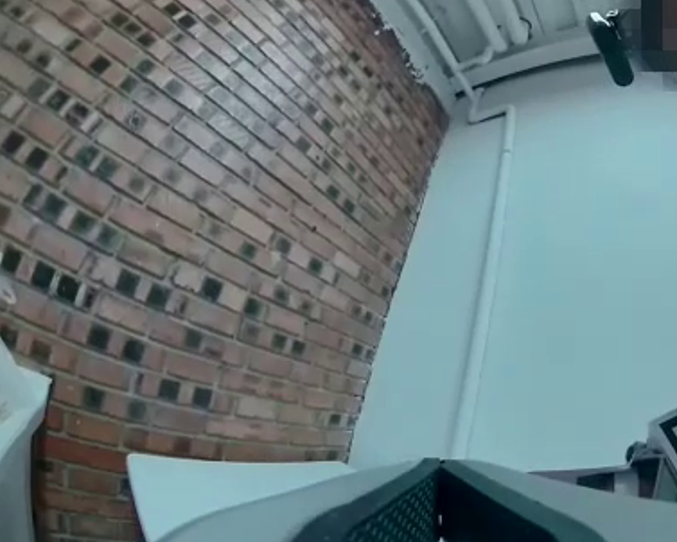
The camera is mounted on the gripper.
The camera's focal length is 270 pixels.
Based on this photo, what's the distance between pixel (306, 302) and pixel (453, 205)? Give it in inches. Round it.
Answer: That's roughly 27in.
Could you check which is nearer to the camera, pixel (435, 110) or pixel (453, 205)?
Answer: Closer: pixel (453, 205)
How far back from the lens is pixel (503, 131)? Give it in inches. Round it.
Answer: About 40in.
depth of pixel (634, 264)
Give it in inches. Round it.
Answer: Around 17in.
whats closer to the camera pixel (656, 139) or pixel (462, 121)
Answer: Pixel (656, 139) is closer to the camera.
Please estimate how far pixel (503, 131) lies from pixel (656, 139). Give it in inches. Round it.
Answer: About 25in apart.
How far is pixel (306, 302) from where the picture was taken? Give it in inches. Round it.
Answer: About 32in from the camera.
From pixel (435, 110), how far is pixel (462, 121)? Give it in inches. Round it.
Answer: About 6in.
